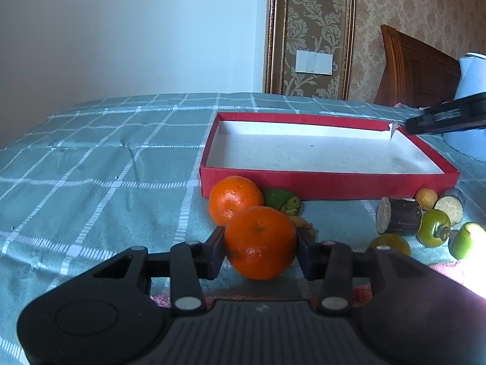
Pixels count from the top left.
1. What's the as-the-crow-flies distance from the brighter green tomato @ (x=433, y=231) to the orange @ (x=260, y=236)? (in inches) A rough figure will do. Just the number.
6
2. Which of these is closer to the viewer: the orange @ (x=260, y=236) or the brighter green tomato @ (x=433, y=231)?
orange
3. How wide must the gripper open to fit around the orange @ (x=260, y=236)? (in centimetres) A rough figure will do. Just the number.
4
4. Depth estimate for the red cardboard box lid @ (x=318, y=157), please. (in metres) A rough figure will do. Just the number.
0.33
